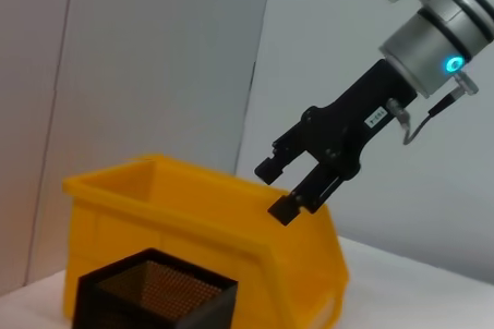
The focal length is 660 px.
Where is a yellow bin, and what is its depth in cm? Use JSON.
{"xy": [300, 253], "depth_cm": 60.7}
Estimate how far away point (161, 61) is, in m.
0.73
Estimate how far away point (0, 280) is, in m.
0.57
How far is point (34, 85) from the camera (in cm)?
55.8
